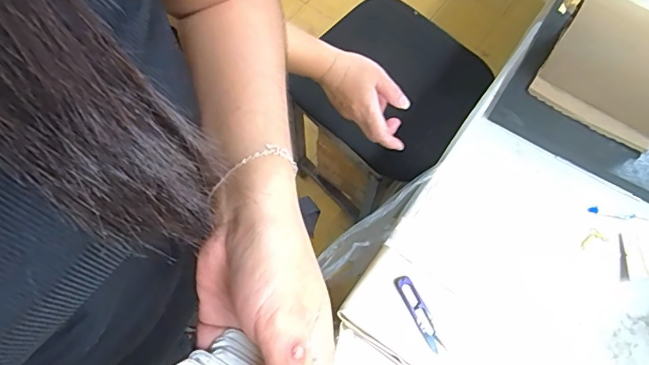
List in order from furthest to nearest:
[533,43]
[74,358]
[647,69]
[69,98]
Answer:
1. [533,43]
2. [647,69]
3. [74,358]
4. [69,98]

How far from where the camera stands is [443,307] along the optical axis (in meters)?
0.556

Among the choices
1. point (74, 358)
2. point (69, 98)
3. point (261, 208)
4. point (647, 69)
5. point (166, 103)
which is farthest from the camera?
point (647, 69)

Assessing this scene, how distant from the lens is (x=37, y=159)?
173 mm

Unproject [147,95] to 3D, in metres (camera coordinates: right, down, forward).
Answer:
(-0.072, -0.035, 0.193)

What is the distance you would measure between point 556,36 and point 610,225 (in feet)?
0.943

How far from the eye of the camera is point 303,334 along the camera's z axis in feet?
0.687

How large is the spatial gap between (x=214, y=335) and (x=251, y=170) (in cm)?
8.9

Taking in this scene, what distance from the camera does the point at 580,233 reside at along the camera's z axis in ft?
1.942

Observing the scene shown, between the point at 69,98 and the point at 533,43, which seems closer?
the point at 69,98

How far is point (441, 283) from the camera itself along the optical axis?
0.566 metres

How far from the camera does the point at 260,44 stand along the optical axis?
314mm

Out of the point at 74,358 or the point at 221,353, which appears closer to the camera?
the point at 221,353

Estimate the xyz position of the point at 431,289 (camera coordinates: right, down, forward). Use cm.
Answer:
(13.1, 12.9, 56.5)

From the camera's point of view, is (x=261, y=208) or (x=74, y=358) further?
(x=74, y=358)

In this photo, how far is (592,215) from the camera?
1.966 ft

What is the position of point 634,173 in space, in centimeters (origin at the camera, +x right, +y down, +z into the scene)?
(41.0, -1.2, 60.5)

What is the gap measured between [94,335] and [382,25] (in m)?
0.901

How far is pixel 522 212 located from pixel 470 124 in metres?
0.143

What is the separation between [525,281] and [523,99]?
25.4 cm

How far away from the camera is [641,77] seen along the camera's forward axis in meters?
0.573

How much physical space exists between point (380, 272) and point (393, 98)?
0.218m

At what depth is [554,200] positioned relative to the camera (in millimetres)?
607
